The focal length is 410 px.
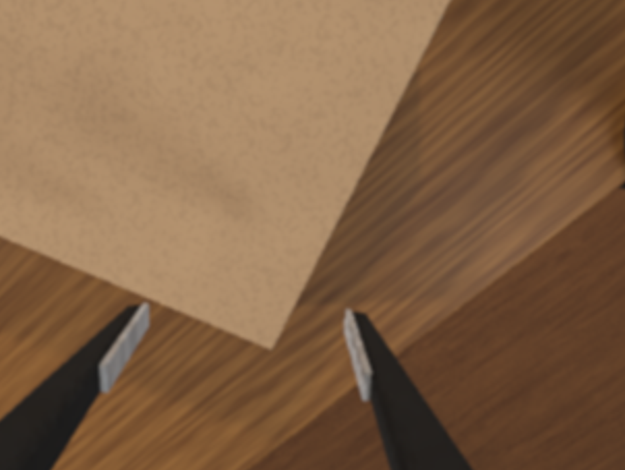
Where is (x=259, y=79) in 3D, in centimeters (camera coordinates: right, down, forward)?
(-2.4, -6.8, 17.1)

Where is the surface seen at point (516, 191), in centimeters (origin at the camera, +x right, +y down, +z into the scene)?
(11.7, -2.6, 24.3)

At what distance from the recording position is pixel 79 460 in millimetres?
283

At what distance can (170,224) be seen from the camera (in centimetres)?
18.8

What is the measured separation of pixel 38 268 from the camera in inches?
9.39

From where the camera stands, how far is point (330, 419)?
4.745 feet

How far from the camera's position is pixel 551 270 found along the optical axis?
4.342 feet

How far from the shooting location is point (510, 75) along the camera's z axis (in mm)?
222

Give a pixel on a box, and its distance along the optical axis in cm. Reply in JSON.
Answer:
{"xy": [152, 65], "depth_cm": 16.6}

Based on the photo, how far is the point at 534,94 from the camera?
8.89 inches

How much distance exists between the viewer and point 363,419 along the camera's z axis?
1453mm

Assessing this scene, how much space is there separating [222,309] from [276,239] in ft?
0.150
